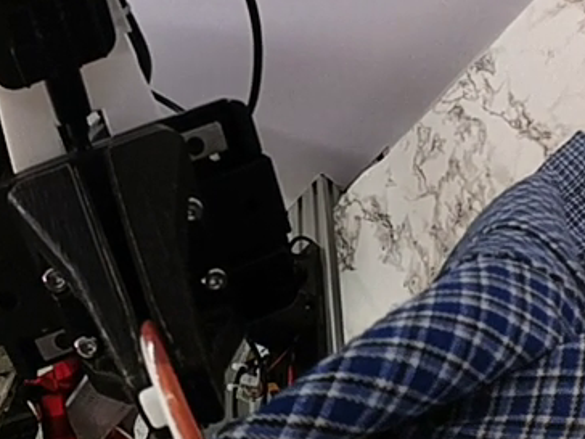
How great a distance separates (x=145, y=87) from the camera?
6.32 inches

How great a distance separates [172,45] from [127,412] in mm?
549

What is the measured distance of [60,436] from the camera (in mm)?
741

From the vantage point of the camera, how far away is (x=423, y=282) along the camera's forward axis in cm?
42.0

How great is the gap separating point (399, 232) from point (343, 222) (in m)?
0.10

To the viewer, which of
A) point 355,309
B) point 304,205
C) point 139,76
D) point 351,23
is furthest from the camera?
point 304,205

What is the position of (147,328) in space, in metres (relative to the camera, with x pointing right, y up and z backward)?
(-0.023, -0.018, -0.086)

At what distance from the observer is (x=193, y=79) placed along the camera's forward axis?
1.957ft

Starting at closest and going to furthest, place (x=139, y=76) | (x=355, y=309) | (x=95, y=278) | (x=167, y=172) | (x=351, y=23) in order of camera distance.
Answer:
(x=95, y=278)
(x=167, y=172)
(x=139, y=76)
(x=355, y=309)
(x=351, y=23)

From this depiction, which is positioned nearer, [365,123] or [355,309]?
[355,309]

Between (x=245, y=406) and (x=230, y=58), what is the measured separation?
365mm

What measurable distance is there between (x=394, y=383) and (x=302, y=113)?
0.57 metres

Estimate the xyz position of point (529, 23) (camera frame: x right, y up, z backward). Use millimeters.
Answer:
(220, 175, -455)

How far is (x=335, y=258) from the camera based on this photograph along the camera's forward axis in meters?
0.56

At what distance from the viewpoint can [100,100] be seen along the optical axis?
0.501 ft

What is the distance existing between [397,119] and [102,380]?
0.55m

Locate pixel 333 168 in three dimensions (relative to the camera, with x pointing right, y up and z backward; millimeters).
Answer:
(50, 62, -674)

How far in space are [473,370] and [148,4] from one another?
1.810ft

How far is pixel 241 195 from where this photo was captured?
0.17m

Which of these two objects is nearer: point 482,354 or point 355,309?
point 482,354

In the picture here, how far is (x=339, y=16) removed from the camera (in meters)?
0.56

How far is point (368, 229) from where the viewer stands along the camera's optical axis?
532mm

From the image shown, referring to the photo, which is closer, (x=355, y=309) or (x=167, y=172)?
(x=167, y=172)
